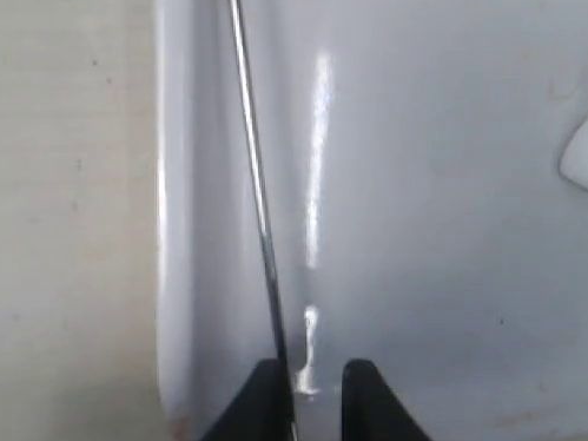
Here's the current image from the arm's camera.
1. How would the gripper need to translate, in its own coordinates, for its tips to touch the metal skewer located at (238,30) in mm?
left: 16 millimetres, up: 71 millimetres and forward: 23 millimetres
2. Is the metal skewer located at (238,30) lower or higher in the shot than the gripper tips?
higher
